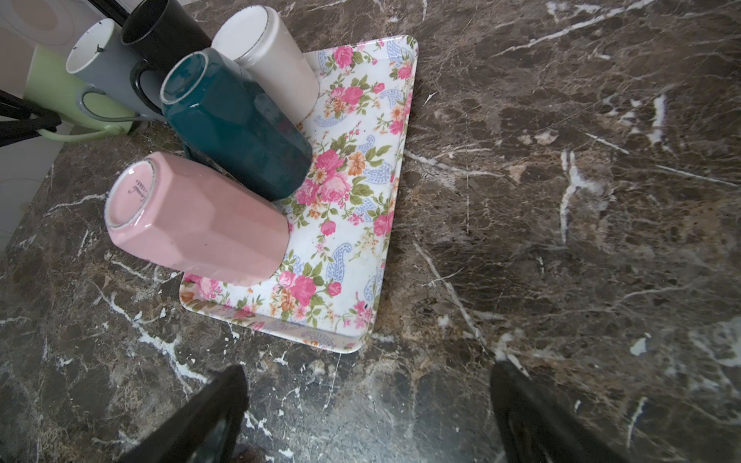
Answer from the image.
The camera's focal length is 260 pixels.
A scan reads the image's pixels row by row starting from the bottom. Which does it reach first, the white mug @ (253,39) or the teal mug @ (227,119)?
The teal mug.
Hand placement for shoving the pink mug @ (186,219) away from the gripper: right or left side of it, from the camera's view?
Right.
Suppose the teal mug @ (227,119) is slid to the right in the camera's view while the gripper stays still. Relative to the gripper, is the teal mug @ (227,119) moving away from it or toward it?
Toward it.
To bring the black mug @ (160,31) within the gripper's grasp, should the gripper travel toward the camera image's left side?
Yes.
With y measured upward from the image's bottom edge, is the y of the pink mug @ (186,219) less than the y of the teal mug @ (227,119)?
Yes.
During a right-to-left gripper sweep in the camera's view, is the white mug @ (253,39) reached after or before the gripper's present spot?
After.
